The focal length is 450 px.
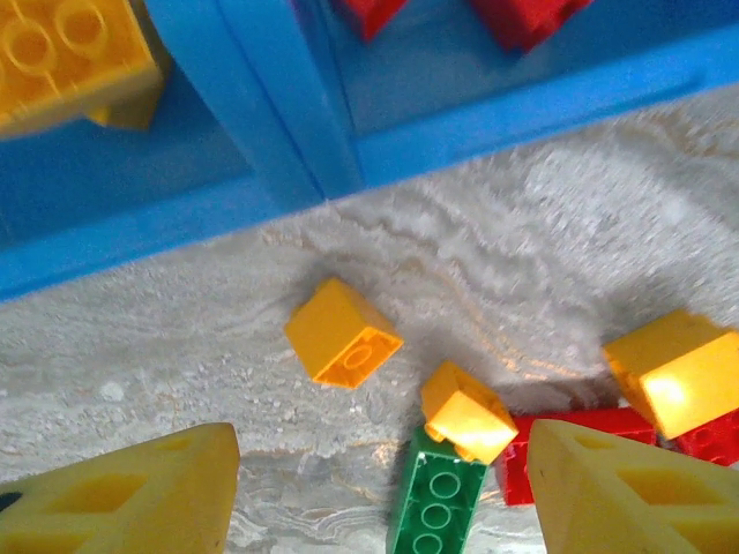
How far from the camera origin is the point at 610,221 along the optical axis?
0.627ft

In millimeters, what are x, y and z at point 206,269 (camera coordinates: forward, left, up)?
(197, 73, 4)

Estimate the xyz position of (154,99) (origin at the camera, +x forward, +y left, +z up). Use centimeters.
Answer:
(17.4, 8.6, 6.9)

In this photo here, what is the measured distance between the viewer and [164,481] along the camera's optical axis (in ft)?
0.219

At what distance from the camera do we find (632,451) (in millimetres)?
73

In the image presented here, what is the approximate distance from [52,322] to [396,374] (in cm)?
15.7

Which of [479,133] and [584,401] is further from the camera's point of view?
[584,401]

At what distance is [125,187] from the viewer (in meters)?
0.185

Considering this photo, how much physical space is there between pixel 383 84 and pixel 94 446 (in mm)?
213

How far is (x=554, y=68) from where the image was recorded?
17.3cm

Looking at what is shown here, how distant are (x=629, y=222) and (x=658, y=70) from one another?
7.9 centimetres

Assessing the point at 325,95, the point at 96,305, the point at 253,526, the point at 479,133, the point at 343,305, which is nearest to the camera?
the point at 325,95

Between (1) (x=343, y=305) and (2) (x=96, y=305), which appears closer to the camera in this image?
(1) (x=343, y=305)

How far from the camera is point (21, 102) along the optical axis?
4.95 inches

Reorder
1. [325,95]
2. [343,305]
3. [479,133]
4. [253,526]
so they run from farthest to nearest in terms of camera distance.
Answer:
[253,526]
[343,305]
[479,133]
[325,95]

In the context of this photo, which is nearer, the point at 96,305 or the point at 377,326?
the point at 377,326

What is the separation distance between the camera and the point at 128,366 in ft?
0.679

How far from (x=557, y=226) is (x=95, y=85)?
0.173 meters

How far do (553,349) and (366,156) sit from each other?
0.129 m

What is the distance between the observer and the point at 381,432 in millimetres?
214

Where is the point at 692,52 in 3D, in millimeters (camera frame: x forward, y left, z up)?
(125, -89, 63)

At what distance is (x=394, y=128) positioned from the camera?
0.131 m

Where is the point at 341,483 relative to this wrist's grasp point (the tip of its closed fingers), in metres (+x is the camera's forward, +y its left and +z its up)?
(0.127, 0.018, -0.065)

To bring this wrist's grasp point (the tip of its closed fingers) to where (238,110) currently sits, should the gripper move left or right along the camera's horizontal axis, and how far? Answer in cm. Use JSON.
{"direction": "left", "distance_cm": 2.9}

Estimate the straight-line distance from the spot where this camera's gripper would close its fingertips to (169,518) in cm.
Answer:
4.2

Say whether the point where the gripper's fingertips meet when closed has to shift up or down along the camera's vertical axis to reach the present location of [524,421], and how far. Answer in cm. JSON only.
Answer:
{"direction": "down", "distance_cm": 2.9}

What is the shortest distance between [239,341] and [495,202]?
0.128 meters
